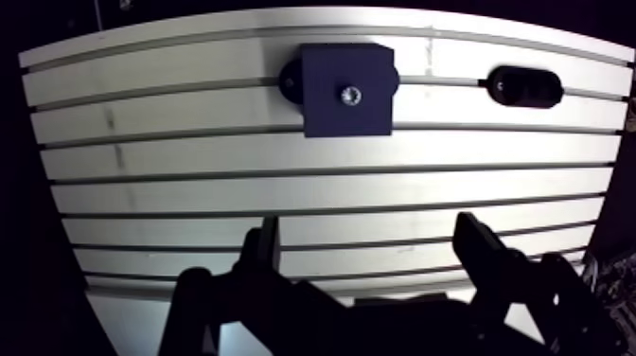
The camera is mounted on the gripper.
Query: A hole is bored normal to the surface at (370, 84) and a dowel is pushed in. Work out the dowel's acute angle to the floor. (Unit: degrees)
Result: 89
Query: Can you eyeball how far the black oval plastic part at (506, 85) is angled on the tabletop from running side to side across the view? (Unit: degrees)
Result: 5
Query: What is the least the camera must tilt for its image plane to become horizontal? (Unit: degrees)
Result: 26
